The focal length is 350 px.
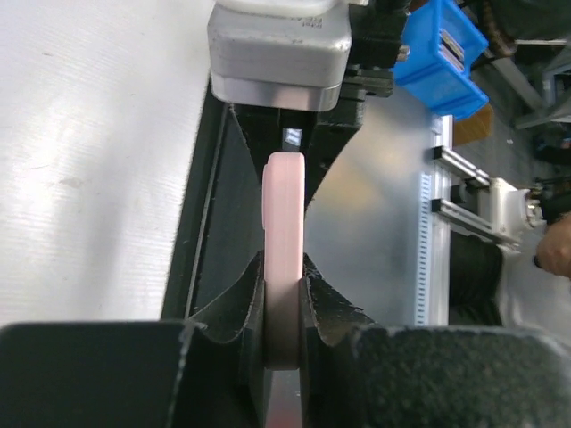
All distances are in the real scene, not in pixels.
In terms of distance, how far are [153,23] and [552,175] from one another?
5.421m

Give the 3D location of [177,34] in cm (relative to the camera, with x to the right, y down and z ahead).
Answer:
(-13.9, -23.5, 44.1)

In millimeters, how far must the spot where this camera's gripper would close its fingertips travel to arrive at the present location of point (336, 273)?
435

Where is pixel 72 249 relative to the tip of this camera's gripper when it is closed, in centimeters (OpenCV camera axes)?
(-21.2, 1.2, 19.6)

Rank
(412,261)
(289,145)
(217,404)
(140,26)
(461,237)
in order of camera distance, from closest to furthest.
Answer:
(217,404), (140,26), (289,145), (412,261), (461,237)

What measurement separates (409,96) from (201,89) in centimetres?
50.4

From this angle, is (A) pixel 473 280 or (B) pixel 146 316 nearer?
(B) pixel 146 316

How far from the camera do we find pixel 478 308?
0.924 meters

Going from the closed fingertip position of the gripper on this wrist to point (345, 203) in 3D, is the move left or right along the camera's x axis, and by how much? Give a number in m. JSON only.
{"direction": "right", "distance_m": 0.101}

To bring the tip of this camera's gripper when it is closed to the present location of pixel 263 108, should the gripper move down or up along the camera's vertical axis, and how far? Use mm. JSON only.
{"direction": "up", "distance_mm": 70}

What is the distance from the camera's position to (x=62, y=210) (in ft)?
1.128

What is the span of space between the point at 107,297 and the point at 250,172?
0.234m

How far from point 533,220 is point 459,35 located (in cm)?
50.6

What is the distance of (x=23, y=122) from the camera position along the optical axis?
33.1 cm

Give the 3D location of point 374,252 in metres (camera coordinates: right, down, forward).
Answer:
(0.158, 0.060, 0.639)

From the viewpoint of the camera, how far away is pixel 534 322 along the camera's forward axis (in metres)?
0.882

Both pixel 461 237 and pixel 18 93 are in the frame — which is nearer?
pixel 18 93

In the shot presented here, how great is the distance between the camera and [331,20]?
0.103 metres

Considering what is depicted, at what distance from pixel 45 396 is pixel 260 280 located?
8.1 cm

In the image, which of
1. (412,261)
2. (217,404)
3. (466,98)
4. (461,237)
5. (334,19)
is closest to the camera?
(217,404)

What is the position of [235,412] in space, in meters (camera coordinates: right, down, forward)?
(-0.010, 0.037, 0.067)

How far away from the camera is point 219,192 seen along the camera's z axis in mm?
453

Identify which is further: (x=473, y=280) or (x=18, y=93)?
(x=473, y=280)

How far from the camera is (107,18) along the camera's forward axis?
1.277 feet

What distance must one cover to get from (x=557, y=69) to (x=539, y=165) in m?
1.163

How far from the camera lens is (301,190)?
11.5 cm

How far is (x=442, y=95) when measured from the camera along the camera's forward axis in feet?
2.501
